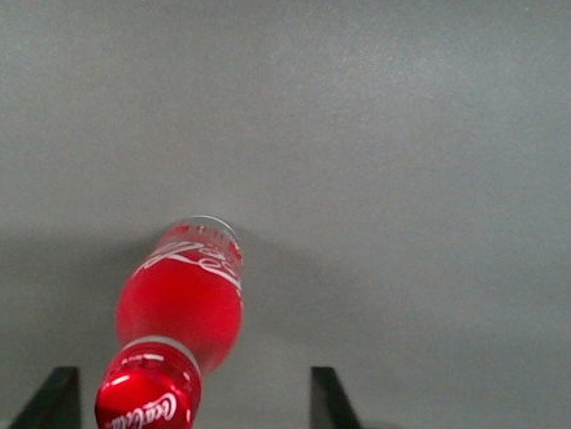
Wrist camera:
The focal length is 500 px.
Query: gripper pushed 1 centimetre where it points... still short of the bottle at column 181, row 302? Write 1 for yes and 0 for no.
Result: 1
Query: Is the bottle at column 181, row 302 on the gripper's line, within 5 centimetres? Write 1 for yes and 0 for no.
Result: 1
